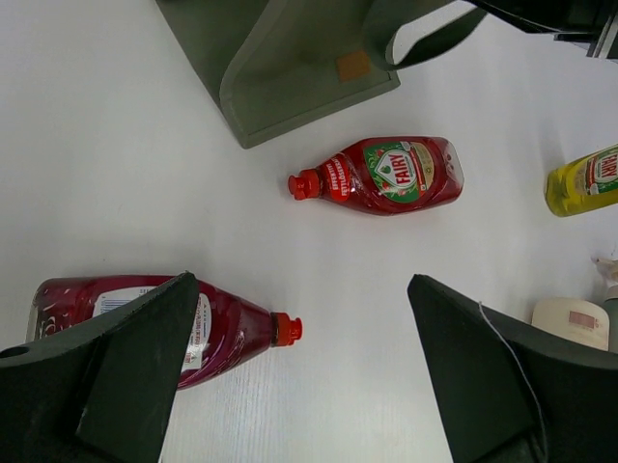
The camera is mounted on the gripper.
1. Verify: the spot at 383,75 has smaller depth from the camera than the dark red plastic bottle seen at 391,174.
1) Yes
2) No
2
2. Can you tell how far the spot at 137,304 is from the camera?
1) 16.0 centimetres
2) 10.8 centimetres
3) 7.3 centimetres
2
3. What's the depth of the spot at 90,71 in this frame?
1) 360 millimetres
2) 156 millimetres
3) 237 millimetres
1
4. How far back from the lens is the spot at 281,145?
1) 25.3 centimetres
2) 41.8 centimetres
2
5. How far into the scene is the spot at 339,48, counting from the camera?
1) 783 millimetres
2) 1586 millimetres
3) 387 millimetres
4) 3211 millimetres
3
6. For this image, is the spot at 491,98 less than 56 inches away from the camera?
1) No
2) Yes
2
